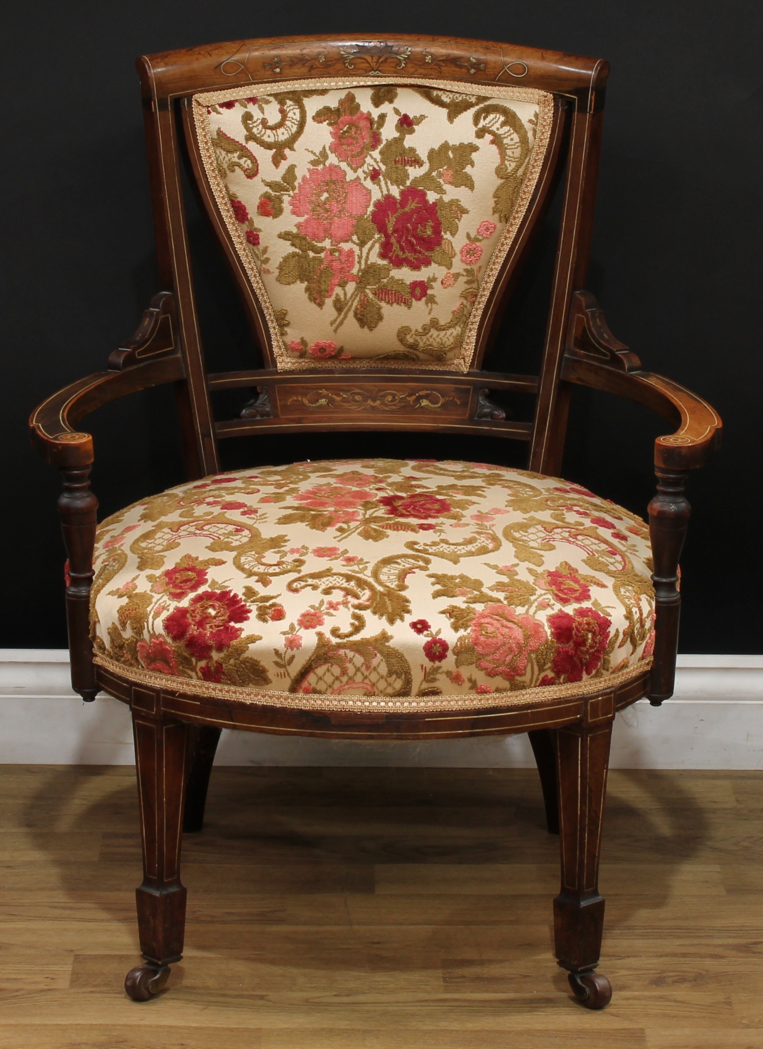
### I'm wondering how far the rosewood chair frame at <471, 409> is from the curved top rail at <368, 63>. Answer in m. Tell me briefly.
Close to 0.35 m.

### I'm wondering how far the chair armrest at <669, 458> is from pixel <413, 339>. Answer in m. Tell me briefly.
Close to 0.39 m.

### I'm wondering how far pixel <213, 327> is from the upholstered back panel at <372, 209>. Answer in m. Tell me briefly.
Close to 0.28 m.

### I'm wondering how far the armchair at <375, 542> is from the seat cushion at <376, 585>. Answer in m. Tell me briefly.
Close to 0.06 m.

